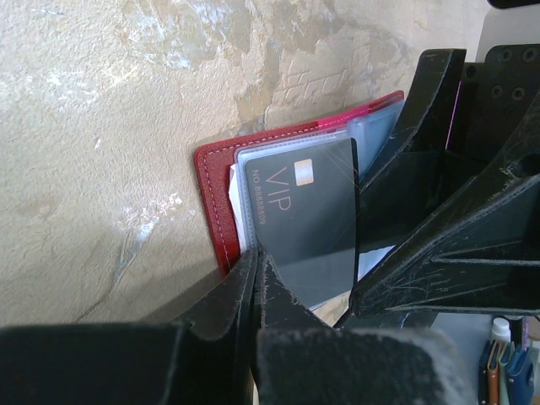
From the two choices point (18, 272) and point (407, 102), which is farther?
point (407, 102)

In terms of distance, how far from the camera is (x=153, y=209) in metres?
0.117

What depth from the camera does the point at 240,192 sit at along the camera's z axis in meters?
0.136

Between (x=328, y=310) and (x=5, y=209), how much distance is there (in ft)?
0.583

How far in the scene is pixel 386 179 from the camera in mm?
161

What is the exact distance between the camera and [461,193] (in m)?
0.122

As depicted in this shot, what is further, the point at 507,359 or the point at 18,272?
the point at 507,359

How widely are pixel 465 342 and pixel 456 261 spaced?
0.476 meters

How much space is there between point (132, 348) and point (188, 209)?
99 millimetres

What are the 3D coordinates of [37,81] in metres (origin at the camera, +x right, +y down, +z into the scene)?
(-0.065, -0.034, 0.089)

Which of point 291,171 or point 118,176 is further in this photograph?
point 291,171

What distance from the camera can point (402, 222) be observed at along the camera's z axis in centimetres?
17.5

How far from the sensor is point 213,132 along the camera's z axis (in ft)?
0.433

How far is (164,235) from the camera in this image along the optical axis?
12.2 cm

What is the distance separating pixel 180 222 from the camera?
0.126 meters

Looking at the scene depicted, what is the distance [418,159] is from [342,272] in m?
0.070

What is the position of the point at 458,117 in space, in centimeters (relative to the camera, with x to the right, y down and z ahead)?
(9.3, -4.4, 16.5)

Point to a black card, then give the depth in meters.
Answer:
[308,211], 0.152 meters
